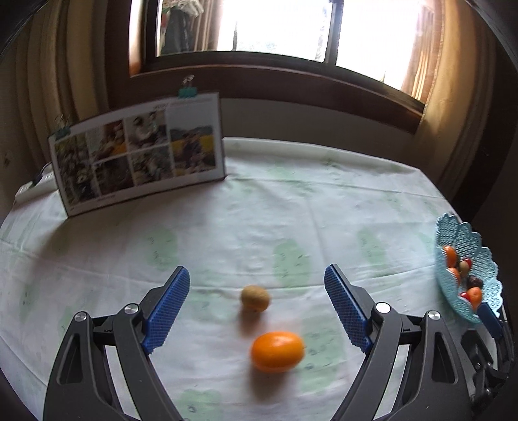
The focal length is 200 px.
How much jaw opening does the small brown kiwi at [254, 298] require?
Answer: The small brown kiwi at [254, 298] is roughly 2.7 cm across.
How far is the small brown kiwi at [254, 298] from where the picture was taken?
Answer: The camera is separated from the small brown kiwi at [254, 298] by 16.5 cm.
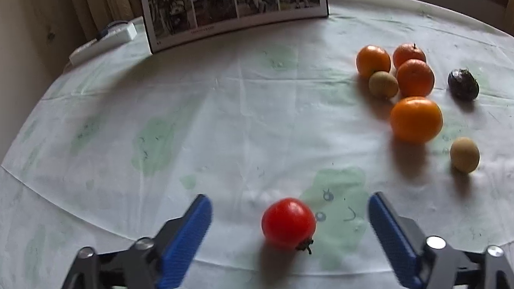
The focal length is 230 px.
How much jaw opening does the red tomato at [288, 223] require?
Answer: The red tomato at [288, 223] is roughly 2.9 cm across.
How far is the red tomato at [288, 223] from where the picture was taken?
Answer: The camera is separated from the red tomato at [288, 223] by 10.9 cm.
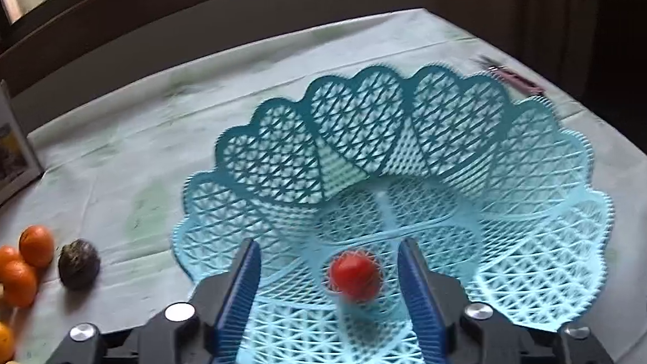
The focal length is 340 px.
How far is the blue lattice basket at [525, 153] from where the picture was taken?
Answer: The camera is separated from the blue lattice basket at [525, 153] by 18.1 cm.
